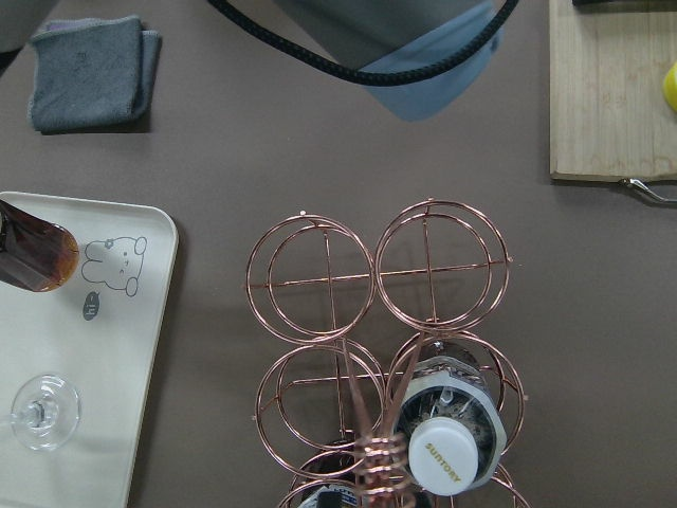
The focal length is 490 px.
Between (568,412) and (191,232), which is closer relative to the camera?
(568,412)

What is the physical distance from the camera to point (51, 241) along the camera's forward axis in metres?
0.41

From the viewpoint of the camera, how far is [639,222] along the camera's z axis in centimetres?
44.1

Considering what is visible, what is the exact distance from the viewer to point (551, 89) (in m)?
0.46

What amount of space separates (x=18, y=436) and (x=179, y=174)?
0.29 meters

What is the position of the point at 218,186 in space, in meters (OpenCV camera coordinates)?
(-0.120, -0.070, 0.492)

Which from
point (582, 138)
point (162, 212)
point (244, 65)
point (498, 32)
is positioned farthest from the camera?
point (244, 65)

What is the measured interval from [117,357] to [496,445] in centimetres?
35.3

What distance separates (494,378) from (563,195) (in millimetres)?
179

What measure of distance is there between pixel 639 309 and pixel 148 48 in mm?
545

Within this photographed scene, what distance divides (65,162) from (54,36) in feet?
0.47

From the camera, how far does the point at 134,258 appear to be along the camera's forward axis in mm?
485

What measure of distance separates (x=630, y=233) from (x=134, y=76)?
507 millimetres

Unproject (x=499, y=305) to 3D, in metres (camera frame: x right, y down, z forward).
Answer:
(0.144, 0.043, 0.441)

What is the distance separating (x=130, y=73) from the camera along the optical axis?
1.685 ft

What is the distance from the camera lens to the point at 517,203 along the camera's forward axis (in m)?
0.46

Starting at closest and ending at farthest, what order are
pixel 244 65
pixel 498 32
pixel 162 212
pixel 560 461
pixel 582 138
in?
pixel 498 32 < pixel 560 461 < pixel 582 138 < pixel 162 212 < pixel 244 65

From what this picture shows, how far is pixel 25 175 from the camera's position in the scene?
1.698 feet

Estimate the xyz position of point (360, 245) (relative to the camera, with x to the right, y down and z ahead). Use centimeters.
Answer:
(1.9, -1.1, 45.1)

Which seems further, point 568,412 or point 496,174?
point 496,174

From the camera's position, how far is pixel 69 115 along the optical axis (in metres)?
0.51

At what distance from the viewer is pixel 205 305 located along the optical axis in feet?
1.54

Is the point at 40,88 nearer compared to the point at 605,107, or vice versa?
the point at 605,107
